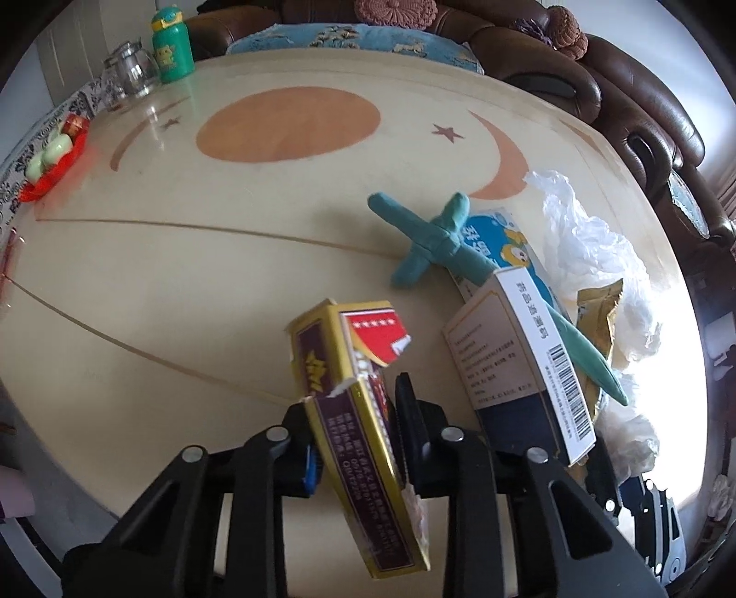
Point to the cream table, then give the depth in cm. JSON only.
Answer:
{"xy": [183, 275], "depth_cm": 16.1}

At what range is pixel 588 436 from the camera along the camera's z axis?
3.08 inches

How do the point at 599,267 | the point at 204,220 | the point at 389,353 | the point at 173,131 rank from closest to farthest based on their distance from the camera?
1. the point at 389,353
2. the point at 599,267
3. the point at 204,220
4. the point at 173,131

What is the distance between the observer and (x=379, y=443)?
0.073 meters

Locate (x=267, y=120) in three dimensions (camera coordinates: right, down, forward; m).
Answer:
(-0.107, -0.208, 0.245)

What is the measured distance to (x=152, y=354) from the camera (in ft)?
0.449

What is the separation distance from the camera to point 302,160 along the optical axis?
0.214m

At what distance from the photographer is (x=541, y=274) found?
0.157 meters

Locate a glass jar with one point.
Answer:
(126,69)

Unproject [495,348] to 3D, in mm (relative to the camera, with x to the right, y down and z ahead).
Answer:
(57, 17, 113)

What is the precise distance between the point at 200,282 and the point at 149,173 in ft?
0.590

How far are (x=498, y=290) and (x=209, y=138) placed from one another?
309 mm

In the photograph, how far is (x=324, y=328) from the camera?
0.077 m

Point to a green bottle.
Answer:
(172, 41)

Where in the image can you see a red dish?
(55,156)

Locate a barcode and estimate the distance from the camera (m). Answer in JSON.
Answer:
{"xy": [570, 392], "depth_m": 0.086}

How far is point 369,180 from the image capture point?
0.680 ft

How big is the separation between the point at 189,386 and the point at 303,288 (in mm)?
89

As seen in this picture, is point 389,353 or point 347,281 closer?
point 389,353

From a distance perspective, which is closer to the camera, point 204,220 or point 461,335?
point 461,335

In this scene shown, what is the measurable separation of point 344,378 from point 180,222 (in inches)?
7.68

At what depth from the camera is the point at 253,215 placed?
0.184 meters
